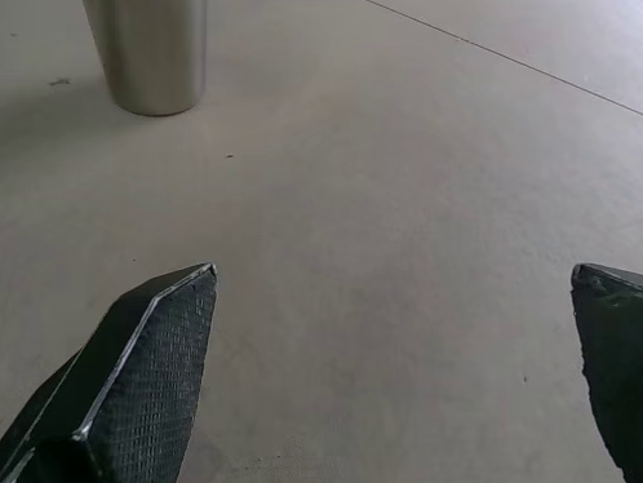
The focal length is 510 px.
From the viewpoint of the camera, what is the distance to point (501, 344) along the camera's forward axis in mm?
168

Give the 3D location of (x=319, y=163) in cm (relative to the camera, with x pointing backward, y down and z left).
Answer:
(-22.0, -3.4, 0.1)

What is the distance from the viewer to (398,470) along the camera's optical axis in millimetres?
136

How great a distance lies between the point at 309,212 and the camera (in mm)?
199

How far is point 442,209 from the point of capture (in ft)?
0.69

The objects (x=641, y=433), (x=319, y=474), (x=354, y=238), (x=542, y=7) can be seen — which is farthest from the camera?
(x=542, y=7)

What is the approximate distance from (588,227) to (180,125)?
186 mm

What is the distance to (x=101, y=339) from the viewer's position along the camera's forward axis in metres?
0.07

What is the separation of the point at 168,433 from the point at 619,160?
0.872ft

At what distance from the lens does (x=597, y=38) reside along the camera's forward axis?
37.0cm

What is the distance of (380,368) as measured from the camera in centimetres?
15.6

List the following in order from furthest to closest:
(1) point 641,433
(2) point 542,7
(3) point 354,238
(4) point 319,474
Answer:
(2) point 542,7 → (3) point 354,238 → (4) point 319,474 → (1) point 641,433

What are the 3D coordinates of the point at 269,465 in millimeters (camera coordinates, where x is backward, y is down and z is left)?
(-133, 58, 14)

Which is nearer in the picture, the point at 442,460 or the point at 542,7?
the point at 442,460

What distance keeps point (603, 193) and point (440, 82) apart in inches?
4.25

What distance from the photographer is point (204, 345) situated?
9.6 centimetres

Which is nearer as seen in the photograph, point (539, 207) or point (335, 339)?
point (335, 339)

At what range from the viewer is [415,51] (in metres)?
0.31

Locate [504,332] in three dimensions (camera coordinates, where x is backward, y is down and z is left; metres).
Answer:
(-0.171, 0.031, -0.062)

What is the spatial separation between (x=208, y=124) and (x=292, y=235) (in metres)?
0.08

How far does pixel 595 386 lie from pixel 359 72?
0.23 metres

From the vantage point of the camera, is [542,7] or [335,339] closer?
[335,339]
